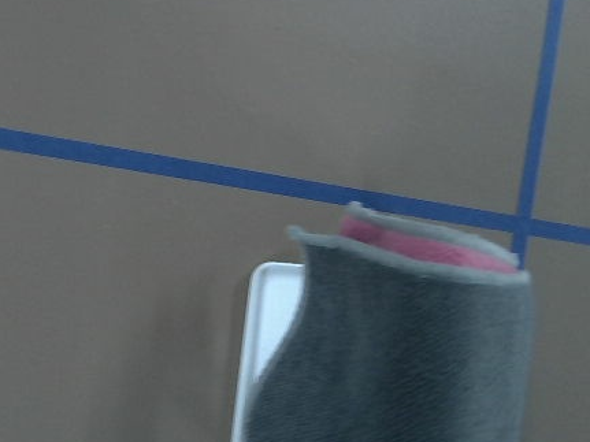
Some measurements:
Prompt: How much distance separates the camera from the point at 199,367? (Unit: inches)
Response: 13.0 inches.

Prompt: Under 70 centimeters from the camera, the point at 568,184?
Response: Yep.

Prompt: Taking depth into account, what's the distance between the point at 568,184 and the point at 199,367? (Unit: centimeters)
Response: 24.3 centimeters.

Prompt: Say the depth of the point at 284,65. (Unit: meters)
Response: 0.337 meters.

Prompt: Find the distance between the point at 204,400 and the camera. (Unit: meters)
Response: 0.333 meters.

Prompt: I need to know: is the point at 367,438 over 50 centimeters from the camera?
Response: Nope.

